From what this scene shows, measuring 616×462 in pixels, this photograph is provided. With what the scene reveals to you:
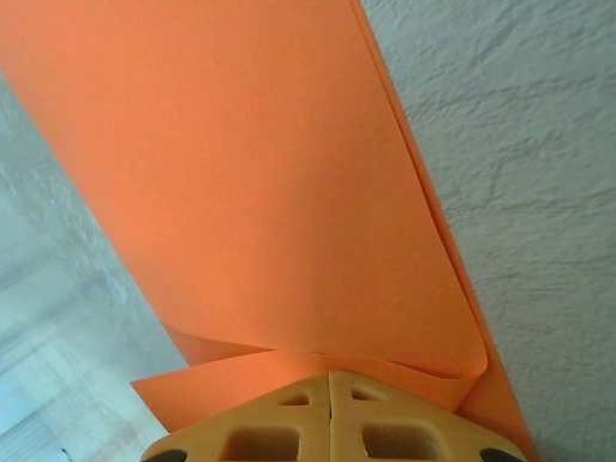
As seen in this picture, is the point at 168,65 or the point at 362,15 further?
the point at 168,65

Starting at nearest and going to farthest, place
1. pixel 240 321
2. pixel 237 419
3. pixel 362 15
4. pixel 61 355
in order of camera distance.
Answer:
pixel 362 15 → pixel 237 419 → pixel 240 321 → pixel 61 355

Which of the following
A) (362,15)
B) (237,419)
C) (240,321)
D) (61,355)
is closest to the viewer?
(362,15)

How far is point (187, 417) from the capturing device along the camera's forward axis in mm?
126

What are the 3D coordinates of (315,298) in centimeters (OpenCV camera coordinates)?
(0.1, 1.2, 8.3)

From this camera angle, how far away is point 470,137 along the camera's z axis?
0.163 ft

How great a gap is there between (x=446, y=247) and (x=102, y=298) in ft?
0.473

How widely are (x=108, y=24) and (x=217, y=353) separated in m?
0.080

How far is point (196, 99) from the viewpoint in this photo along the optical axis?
0.254 ft

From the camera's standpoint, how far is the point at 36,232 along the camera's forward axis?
0.601 ft

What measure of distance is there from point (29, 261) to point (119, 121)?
15.1 centimetres

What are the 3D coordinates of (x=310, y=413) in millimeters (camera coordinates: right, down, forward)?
(0, 29, 74)

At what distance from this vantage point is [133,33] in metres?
0.080

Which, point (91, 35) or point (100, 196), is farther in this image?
point (100, 196)

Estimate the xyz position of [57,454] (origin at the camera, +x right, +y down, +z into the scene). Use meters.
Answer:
(-0.351, 0.312, 0.680)

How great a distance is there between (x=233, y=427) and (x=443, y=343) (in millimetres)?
33

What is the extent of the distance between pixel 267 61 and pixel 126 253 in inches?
3.37

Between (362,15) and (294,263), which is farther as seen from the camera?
(294,263)

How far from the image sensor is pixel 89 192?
128mm

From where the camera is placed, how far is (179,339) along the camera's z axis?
137mm

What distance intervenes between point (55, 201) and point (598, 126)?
15.1cm

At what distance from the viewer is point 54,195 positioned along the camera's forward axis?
0.148 meters

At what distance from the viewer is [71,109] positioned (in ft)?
0.360
